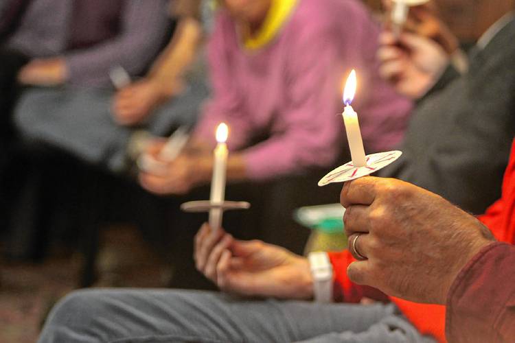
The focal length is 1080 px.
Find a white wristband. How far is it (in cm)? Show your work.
Pixel: (321, 276)
Opposite edges: (318, 252), (325, 302)
Apparent size = √((325 − 318)² + (302 − 252)²) = 50 px
Physical size ≈ 6.5 cm
Depth = focal length × physical size ÷ apparent size = 1080 × 6.5 ÷ 50 = 140.4 cm
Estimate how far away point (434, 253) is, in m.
1.060
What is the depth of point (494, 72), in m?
1.450
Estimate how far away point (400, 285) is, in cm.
108.1
